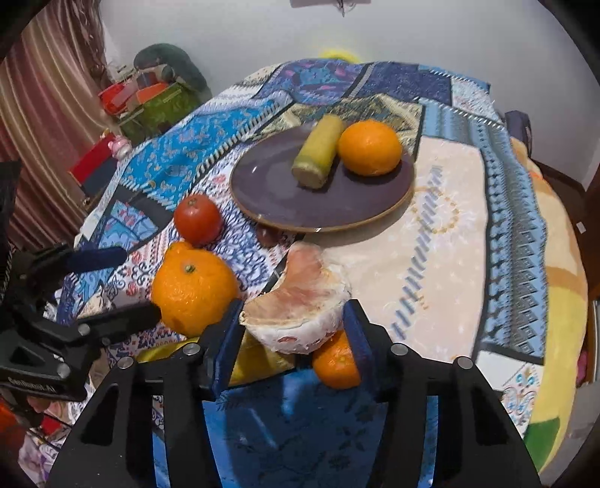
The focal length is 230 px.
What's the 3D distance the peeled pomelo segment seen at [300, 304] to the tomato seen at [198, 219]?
around 13.2 cm

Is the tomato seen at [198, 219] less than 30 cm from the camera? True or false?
true

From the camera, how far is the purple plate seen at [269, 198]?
around 22.2 cm

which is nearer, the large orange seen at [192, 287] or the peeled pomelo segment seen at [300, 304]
the peeled pomelo segment

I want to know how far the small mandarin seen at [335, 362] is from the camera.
around 11.5 cm

